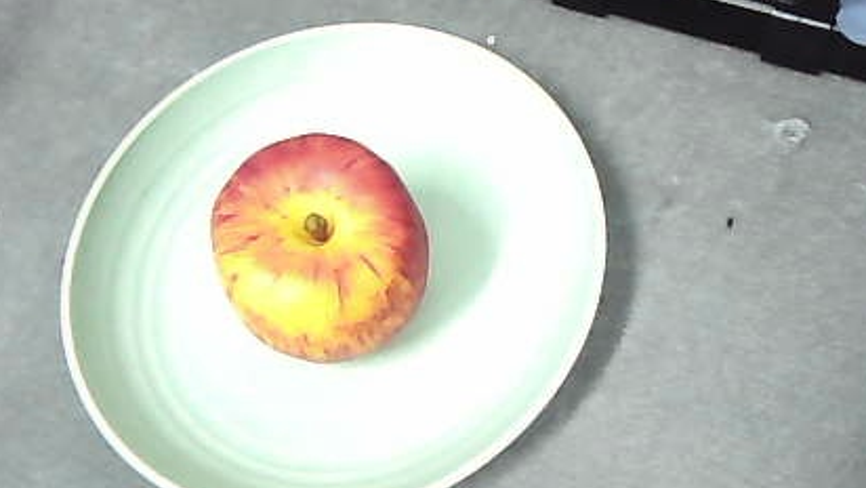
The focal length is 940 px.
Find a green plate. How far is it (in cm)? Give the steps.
Pixel: (503, 346)
Opposite edges: (82, 401), (584, 149)
Size in pixels = √((584 - 82)² + (401 - 149)²) = 562 px
Physical size ≈ 19.9 cm
Distance = focal length × physical size / size in pixels = 940 × 19.9 / 562 = 33.3 cm
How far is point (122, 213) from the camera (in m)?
0.366
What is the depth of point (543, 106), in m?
0.355
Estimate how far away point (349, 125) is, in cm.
38.4
